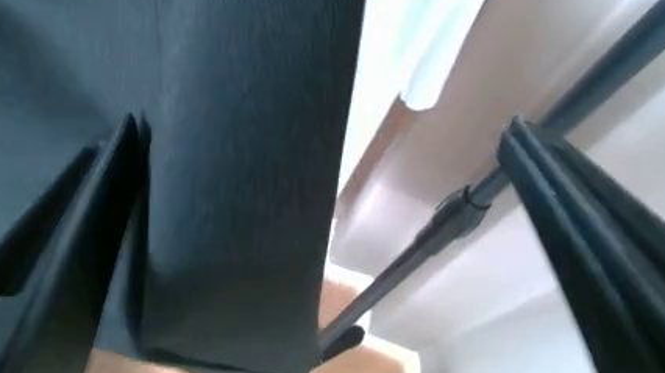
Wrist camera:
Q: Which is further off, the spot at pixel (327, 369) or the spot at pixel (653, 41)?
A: the spot at pixel (327, 369)
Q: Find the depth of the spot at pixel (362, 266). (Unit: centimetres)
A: about 127.4 cm
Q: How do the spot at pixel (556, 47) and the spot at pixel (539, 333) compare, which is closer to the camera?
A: the spot at pixel (556, 47)
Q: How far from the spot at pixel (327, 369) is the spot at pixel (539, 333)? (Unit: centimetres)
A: about 44.6 cm
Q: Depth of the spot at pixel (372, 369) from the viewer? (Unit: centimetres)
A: about 115.5 cm
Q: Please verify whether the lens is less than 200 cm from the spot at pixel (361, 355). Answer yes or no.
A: yes
